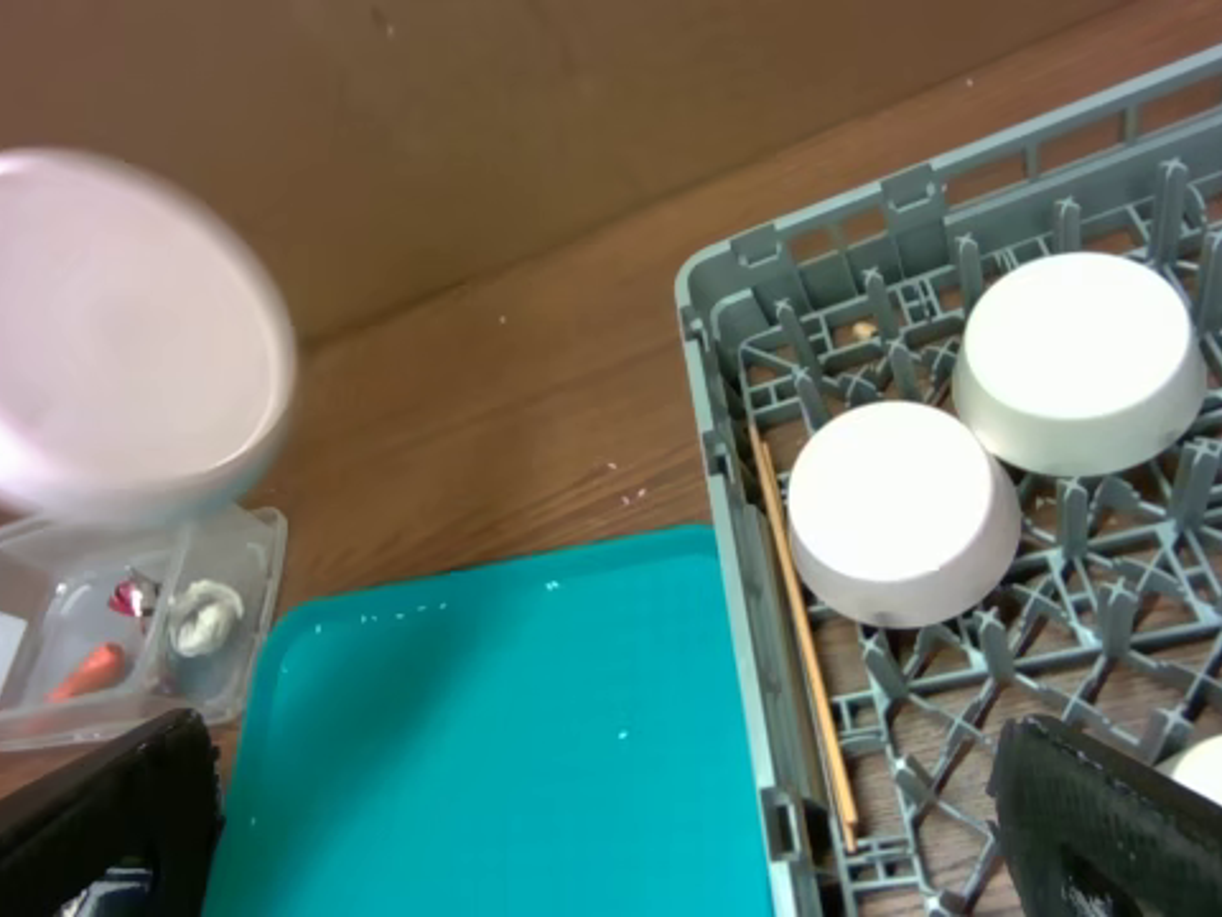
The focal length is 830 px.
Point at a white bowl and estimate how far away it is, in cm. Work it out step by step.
Location: (1080, 378)
Opposite edges: (1079, 253), (1079, 475)
Size in the image = 475 - 253 = 222 px
True size ≈ 11.2 cm
Distance = focal length · true size / size in the image = 830 · 11.2 / 222 = 41.9 cm
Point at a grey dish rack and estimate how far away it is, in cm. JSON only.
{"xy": [1205, 610], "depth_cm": 38.7}
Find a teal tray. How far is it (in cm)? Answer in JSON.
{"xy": [492, 765], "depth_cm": 53.2}
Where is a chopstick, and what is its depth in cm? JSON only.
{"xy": [757, 444], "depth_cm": 53.4}
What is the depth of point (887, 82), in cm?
63.8
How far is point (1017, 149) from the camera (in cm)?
46.7
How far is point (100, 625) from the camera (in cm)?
78.3
